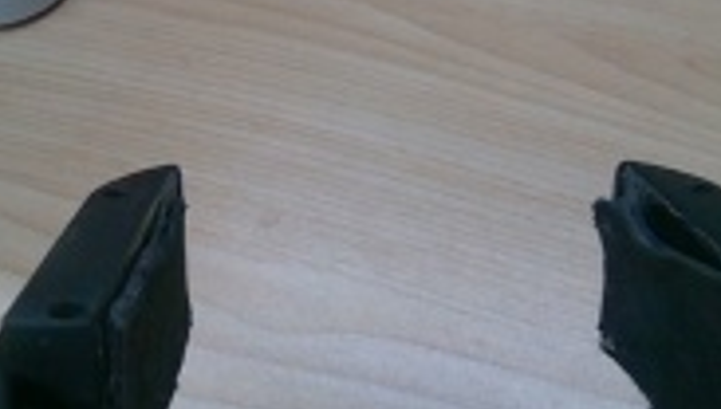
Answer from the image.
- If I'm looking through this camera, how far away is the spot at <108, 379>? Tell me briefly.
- The depth of the spot at <108, 379> is 7.2 cm.
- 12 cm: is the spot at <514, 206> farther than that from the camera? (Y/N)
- Y
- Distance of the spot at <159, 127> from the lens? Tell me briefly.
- The spot at <159, 127> sits 23.7 cm from the camera.
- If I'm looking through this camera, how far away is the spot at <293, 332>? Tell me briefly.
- Measured from the camera, the spot at <293, 332> is 19.4 cm away.
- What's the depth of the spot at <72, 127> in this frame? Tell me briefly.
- Seen from the camera, the spot at <72, 127> lies at a depth of 24.0 cm.
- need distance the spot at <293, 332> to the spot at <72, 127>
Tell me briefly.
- From the spot at <293, 332> to the spot at <72, 127> it is 9.5 cm.
